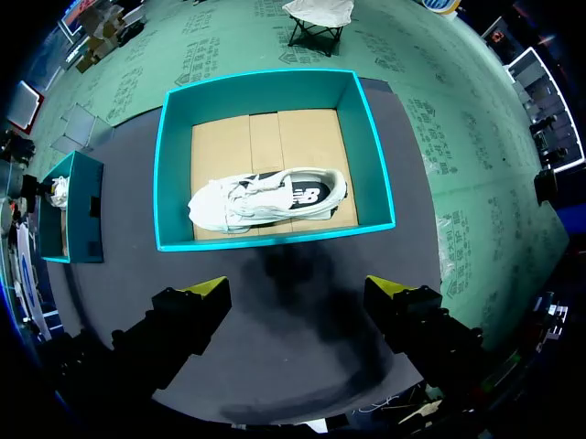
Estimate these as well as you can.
Tell me the distance from the viewpoint to point <453, 164>. (in millimeters) Digits only.
1361
Answer this for the image: point <188, 110> closer to the camera than point <321, 63>?
yes
Does point <168, 179> or point <203, 67> sit farther from the camera?
point <203, 67>
camera to point <200, 276> distance pls
(in millimeters) Digits only.
367
I want to know how far point <362, 184> is from the camera. (in millimeters) Digits only.
362
